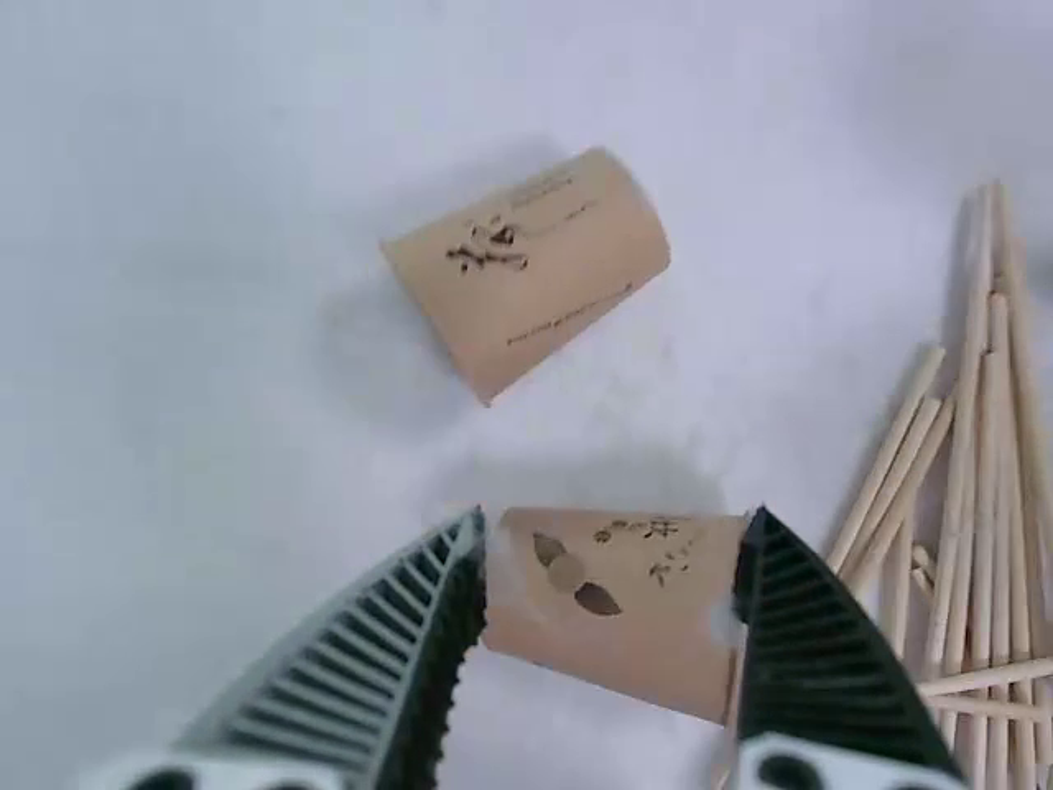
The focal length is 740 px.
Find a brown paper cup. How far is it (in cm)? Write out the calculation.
Pixel: (609, 599)
Endpoints: (601, 686), (618, 514)
Apparent size = √((618 - 601)² + (686 - 514)²) = 173 px
Actual size ≈ 5.3 cm
Depth = focal length × actual size / apparent size = 740 × 5.3 / 173 = 22.7 cm
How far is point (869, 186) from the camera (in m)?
0.29
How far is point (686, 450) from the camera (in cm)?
28.9
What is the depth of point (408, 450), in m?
0.30
